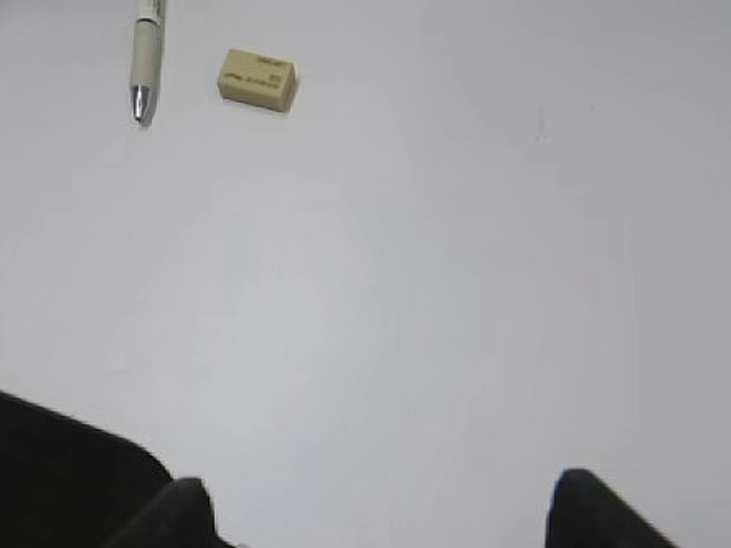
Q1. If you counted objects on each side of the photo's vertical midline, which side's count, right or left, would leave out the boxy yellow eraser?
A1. right

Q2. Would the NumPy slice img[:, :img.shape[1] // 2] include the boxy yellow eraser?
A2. yes

